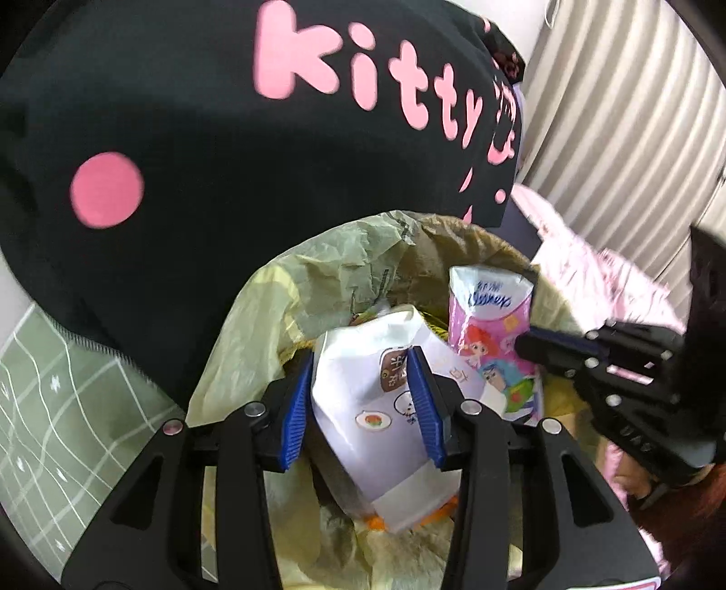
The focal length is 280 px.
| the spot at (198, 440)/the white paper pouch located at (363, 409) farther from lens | The white paper pouch located at (363, 409). |
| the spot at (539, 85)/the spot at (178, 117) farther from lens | The spot at (539, 85). |
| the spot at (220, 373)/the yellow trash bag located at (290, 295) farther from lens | The yellow trash bag located at (290, 295). |
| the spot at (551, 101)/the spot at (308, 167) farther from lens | The spot at (551, 101). |
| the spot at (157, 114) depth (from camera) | 3 inches. |
